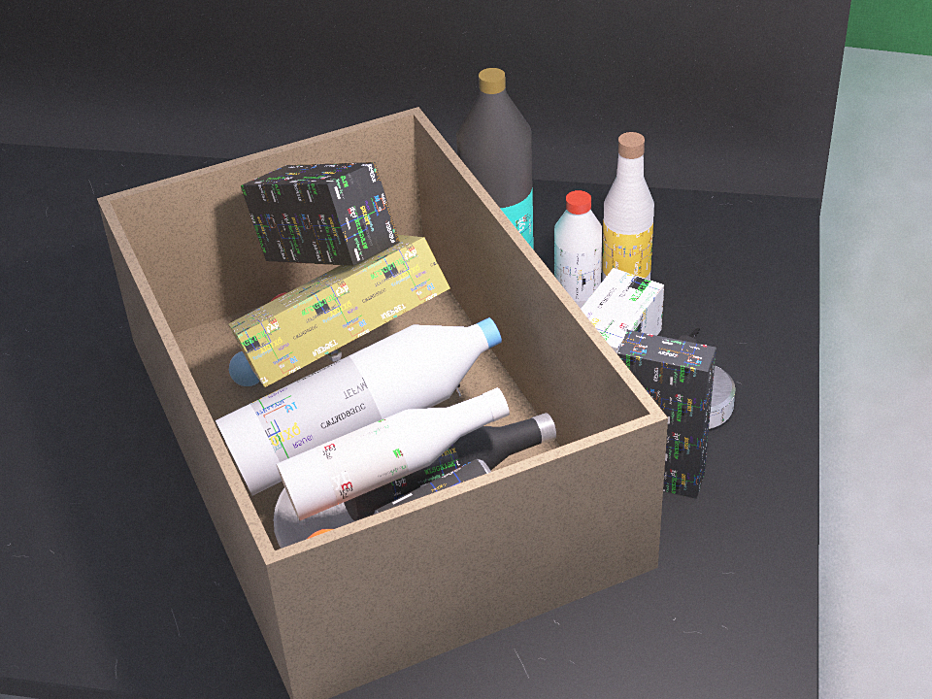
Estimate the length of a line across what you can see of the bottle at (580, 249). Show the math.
True span ≈ 5.6 cm
Endpoints: (554, 249), (601, 249)
Span in pixels = 601 - 554 = 47 px
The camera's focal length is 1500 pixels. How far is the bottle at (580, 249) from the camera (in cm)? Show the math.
Distance from the camera = focal length · true span / span in pixels = 1500 · 5.6 / 47 = 178.7 cm
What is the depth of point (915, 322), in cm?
308.4
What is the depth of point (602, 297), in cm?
177.8
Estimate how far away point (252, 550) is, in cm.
136.7
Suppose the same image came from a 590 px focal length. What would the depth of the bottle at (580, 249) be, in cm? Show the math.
Distance from the camera = focal length · true span / span in pixels = 590 · 5.6 / 47 = 70.3 cm
